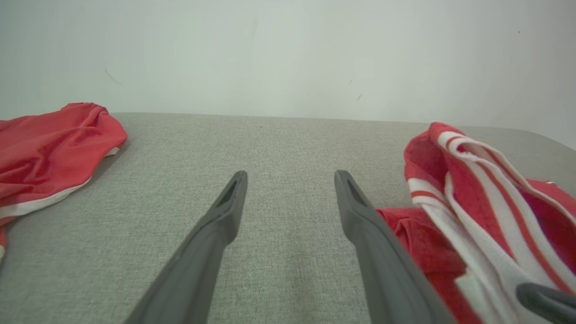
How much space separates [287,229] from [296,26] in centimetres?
41.8

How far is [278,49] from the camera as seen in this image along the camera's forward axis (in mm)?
458

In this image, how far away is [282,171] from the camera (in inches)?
9.06

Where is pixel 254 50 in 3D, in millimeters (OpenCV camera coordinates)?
(-66, -220, 454)

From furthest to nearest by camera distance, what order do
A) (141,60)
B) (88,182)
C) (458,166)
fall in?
(141,60) → (88,182) → (458,166)

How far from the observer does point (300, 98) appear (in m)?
0.514

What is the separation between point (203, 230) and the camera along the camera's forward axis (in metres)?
0.075

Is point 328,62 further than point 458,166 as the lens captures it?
Yes

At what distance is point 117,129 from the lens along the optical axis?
0.827ft

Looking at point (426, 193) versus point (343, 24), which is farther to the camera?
point (343, 24)

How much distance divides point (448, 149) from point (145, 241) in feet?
0.661

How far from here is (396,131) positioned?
14.08 inches

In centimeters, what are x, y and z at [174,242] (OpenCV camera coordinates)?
(-8.0, 6.1, 15.5)

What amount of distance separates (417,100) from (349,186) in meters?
0.568

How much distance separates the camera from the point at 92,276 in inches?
5.19

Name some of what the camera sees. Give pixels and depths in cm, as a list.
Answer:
- cushion (288,135): 30.5 cm
- red cloth (50,139): 19.2 cm

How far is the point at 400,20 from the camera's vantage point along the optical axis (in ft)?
1.482

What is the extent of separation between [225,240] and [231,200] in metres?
0.015
